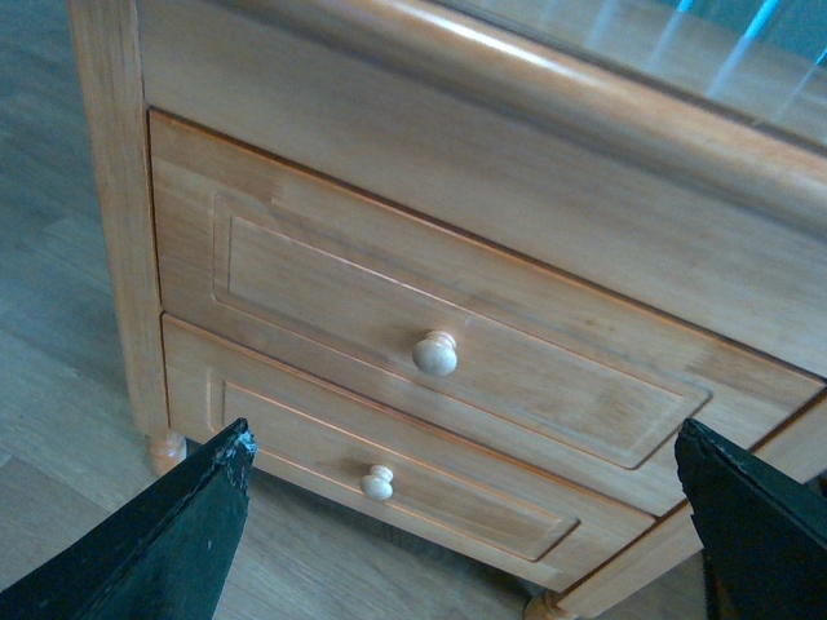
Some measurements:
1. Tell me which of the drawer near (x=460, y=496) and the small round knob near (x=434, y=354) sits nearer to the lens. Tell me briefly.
The small round knob is closer.
